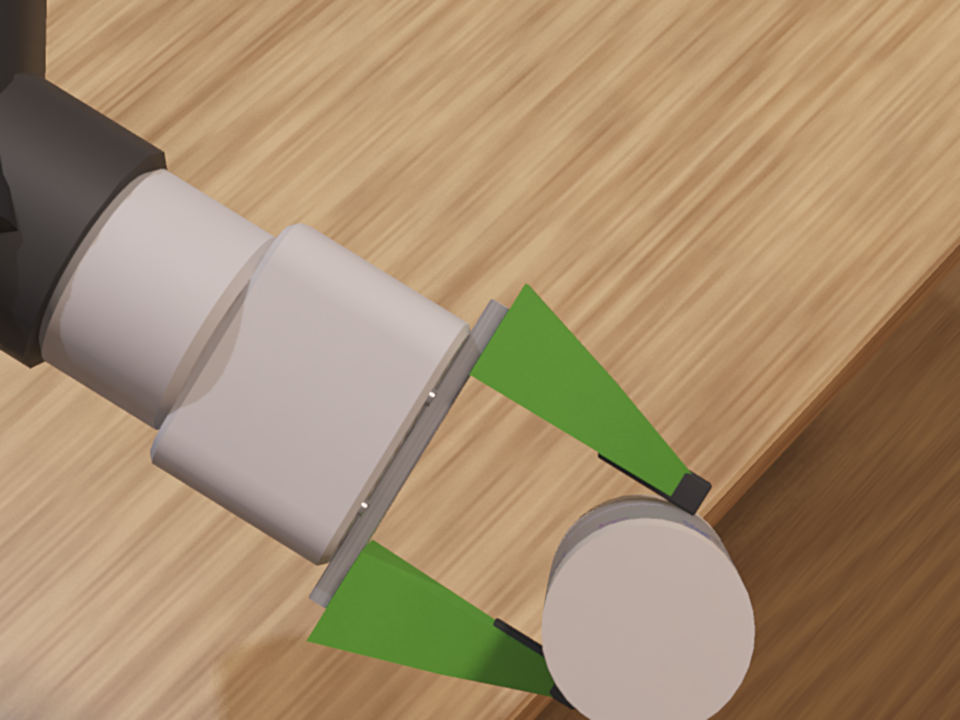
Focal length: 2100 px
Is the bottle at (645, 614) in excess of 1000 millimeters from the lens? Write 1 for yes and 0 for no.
0

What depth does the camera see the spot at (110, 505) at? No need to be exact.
851 millimeters

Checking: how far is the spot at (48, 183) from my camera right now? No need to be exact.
536 millimeters

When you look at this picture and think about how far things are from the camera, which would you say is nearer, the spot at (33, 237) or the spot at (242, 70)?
The spot at (33, 237)

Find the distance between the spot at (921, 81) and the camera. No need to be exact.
953 millimeters

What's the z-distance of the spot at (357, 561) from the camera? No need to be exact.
552 millimeters

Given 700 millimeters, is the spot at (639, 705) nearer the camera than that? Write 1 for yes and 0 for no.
1

